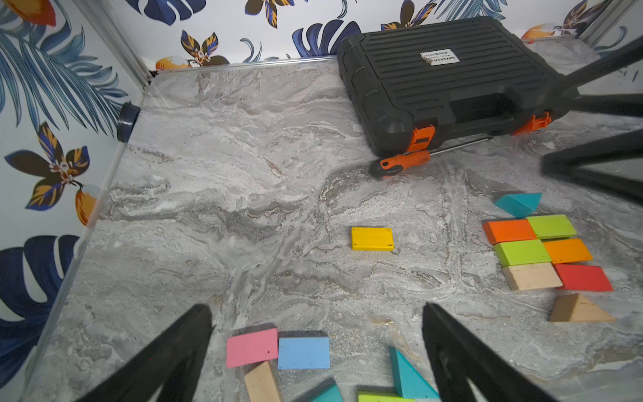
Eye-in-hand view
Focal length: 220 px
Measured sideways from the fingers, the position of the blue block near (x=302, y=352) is 0.017 m left.
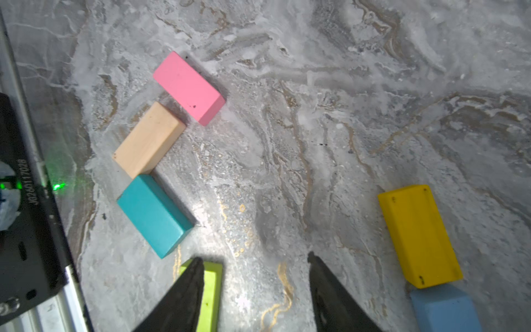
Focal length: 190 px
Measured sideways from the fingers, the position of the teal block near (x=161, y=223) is 0.075 m left.
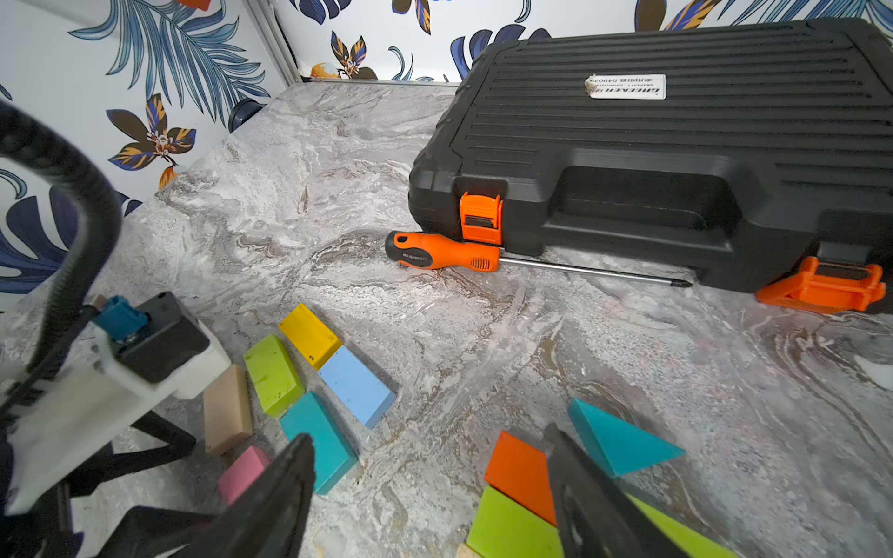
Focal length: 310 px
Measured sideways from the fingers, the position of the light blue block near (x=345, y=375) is 0.070 m left.
